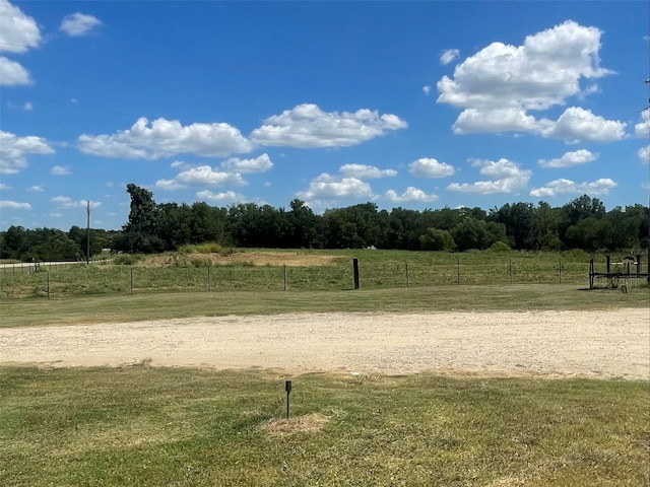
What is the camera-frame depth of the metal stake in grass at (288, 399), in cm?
531.6
